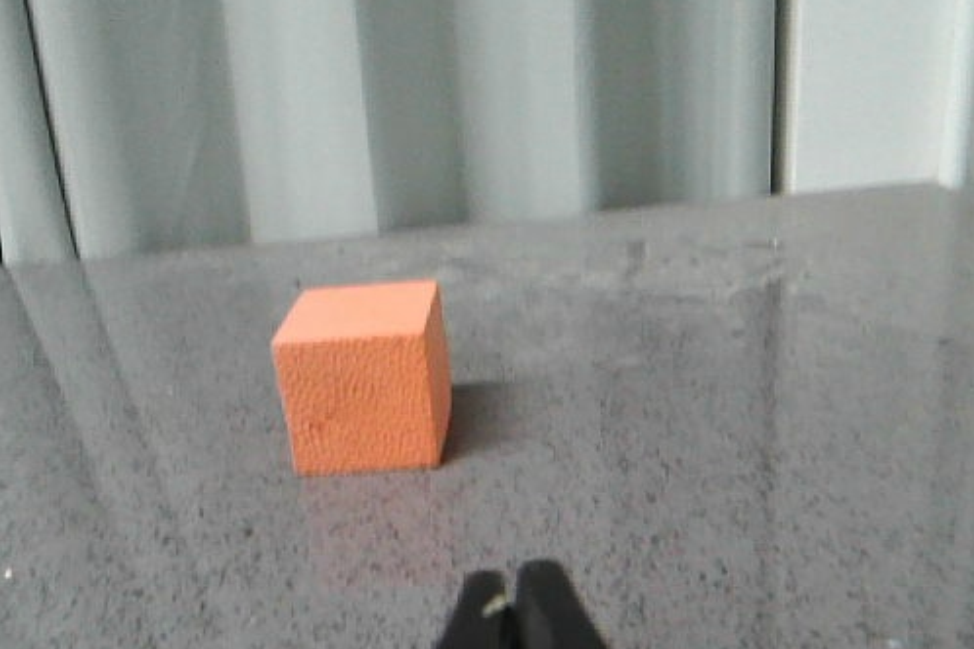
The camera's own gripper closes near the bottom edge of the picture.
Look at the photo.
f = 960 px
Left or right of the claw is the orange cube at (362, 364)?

My answer: left.

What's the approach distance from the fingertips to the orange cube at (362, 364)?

Still 25.1 centimetres.

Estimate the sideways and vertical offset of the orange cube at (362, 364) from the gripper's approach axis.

Shift 6.2 centimetres left and 5.5 centimetres down.

